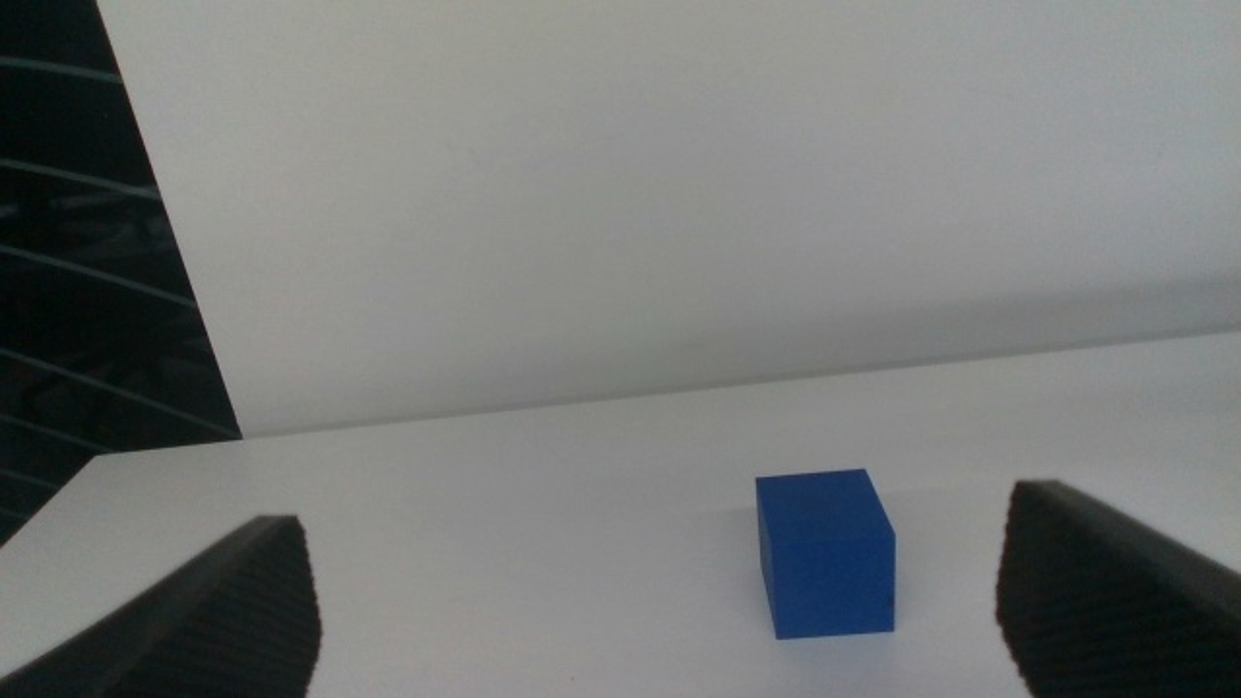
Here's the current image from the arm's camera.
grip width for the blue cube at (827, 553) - 52 millimetres
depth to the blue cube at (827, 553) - 353 millimetres
